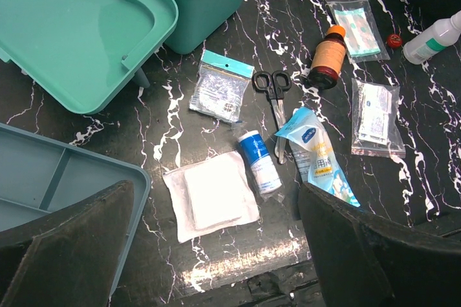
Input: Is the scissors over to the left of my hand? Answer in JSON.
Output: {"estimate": false}
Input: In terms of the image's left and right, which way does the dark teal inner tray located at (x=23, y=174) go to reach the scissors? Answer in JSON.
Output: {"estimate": "right"}
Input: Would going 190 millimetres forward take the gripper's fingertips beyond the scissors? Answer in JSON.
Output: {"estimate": false}
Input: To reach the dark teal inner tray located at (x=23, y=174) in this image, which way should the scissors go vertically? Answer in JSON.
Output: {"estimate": "down"}
